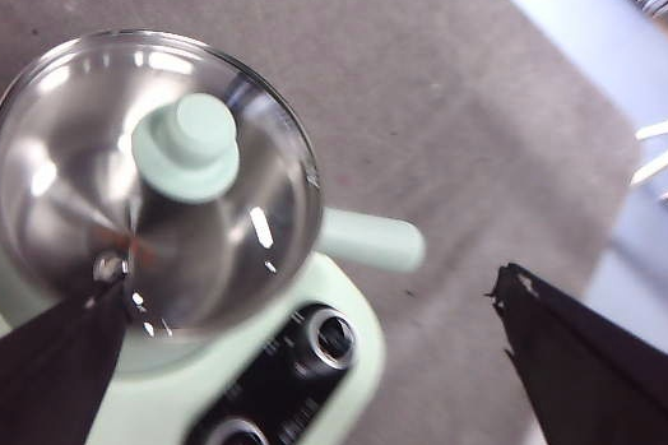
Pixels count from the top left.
Operator: Within 5 centimetres, is the end effector aimed at the lid?
Robot: Nope.
Operator: How far in front of the end effector tip, along its axis, is the lid (centimetres)?
Robot: 13.1 centimetres.
